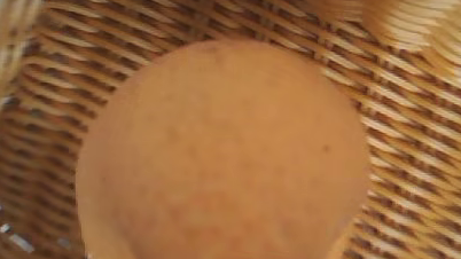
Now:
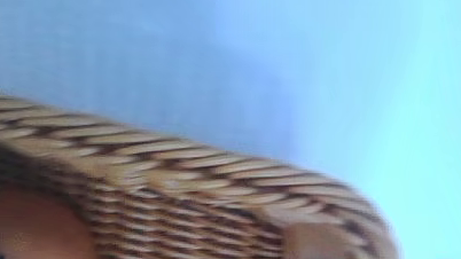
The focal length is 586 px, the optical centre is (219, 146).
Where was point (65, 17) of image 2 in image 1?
out of view
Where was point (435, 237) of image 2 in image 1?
out of view
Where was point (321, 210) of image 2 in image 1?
out of view
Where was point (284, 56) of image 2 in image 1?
out of view
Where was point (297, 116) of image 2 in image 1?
out of view
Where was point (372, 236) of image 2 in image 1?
out of view
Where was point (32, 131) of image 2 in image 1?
out of view
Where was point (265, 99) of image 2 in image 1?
out of view
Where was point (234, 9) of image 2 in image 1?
out of view
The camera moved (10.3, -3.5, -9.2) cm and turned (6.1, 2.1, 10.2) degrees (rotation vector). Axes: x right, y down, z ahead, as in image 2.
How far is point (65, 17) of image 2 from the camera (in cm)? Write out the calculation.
Match in image 1: out of view, so can't triangulate
Depth by eye ~ 29.0 cm
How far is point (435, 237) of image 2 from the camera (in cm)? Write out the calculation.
Match in image 1: out of view, so can't triangulate
Depth by eye ~ 28.7 cm
